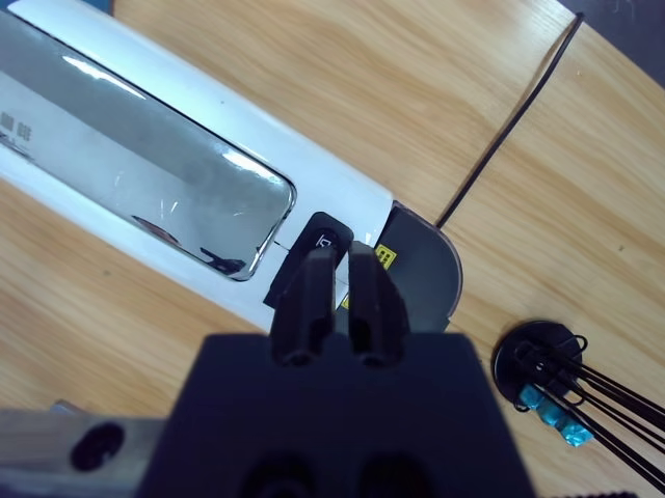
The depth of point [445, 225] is 35 centimeters.
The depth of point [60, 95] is 12 centimeters.
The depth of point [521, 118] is 34 centimeters.
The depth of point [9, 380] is 35 centimeters.
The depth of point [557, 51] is 33 centimeters.
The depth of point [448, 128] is 34 centimeters.
